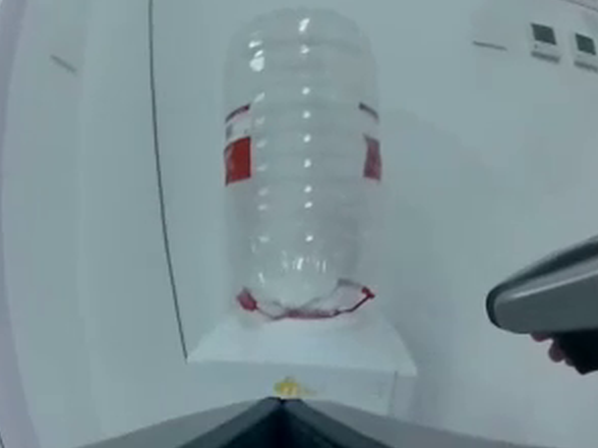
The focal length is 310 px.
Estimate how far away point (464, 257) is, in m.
0.58
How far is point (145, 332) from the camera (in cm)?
70.2
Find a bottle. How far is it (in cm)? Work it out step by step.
Location: (302, 145)
Edges: (226, 163), (381, 163)
Span in pixels = 381 − 226 = 155 px
Actual span ≈ 21.1 cm
Depth = focal length × actual span / span in pixels = 310 × 21.1 / 155 = 42.2 cm
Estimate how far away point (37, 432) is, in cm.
55.2
